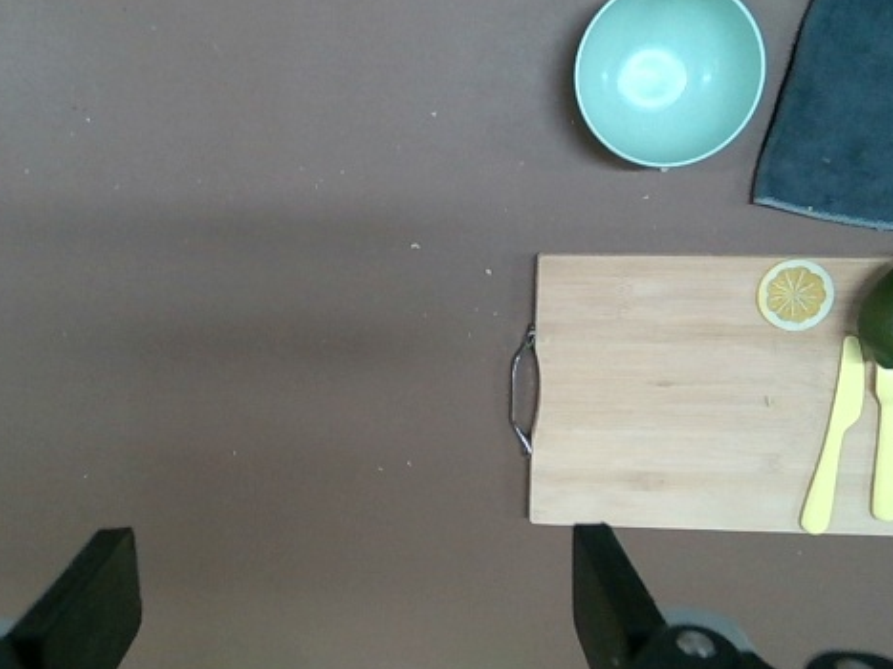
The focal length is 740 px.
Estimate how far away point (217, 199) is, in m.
0.617
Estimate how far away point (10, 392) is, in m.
0.664
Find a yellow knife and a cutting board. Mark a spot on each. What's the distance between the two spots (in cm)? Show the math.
Yellow knife: pixel (849, 388), depth ≈ 59.3 cm
Cutting board: pixel (683, 410), depth ≈ 60.8 cm
Offset in the image plane ≈ 13.1 cm
Depth offset = 60.8 − 59.3 = 1.5 cm
Distance = √(offset in the image plane² + depth offset²) = √(13.1² + 1.5²) = 13.2 cm
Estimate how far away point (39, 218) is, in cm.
63.2
